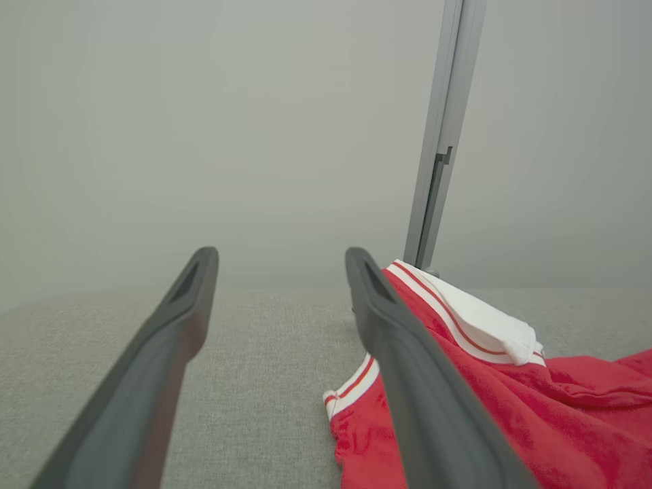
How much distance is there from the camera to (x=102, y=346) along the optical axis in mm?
301

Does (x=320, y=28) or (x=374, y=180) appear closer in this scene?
(x=320, y=28)

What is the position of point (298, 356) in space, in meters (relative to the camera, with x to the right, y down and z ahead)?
(-0.025, 0.102, 0.304)

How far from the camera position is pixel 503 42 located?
1.895 ft

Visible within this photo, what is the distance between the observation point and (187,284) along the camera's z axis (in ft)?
0.28

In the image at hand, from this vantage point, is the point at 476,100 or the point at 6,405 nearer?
the point at 6,405

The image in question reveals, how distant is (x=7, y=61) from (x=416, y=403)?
0.78 m

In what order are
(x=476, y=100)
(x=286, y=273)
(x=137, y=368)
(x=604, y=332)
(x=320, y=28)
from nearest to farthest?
(x=137, y=368)
(x=604, y=332)
(x=320, y=28)
(x=476, y=100)
(x=286, y=273)

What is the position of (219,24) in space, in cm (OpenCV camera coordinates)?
(-17.3, -36.0, 51.4)

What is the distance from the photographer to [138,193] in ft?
2.00

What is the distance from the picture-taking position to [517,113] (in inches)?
24.80

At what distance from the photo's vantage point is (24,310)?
36.5cm

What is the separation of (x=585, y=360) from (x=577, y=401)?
54 millimetres

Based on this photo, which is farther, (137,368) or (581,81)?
(581,81)

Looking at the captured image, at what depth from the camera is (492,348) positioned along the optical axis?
11.10 inches

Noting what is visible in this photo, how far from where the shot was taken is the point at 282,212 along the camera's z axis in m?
0.66

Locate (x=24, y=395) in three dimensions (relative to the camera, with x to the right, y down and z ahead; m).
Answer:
(-0.247, 0.125, 0.245)

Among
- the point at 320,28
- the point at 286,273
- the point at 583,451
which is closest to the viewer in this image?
the point at 583,451

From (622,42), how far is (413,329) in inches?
31.87

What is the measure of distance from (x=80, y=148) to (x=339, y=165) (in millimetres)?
484

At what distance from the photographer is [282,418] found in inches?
9.65

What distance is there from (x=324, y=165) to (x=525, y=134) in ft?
1.24

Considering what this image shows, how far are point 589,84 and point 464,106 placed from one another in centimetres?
22.6
